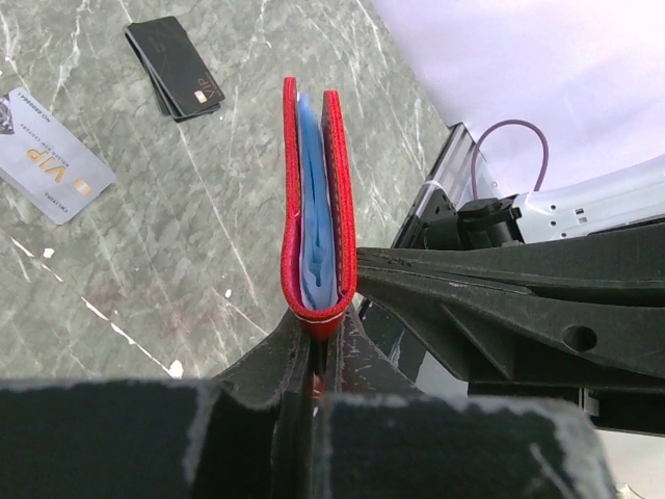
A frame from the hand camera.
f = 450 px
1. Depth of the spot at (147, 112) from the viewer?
From where the picture was taken, the spot at (147, 112) is about 38.9 centimetres away.
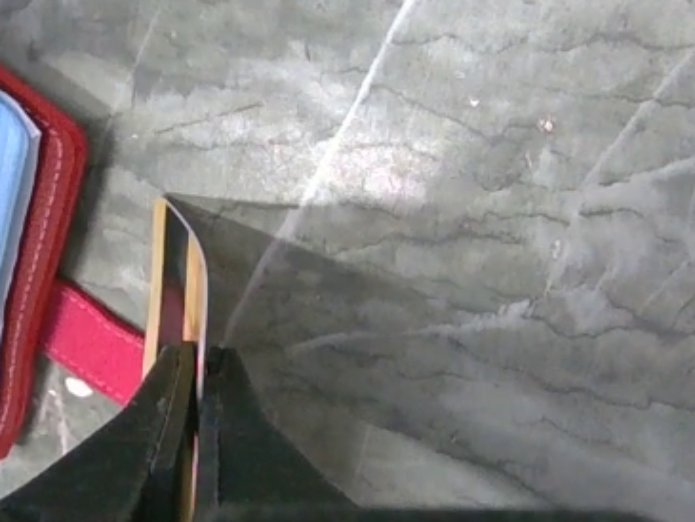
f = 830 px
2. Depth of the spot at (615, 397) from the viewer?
From where the picture was taken, the spot at (615, 397) is about 12.8 centimetres away.
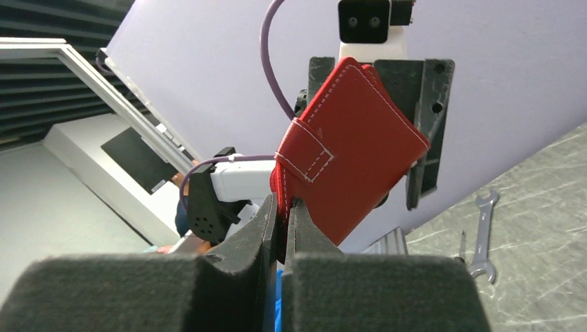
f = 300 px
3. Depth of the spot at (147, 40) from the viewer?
From where the picture was taken, the spot at (147, 40) is about 73.8 centimetres away.
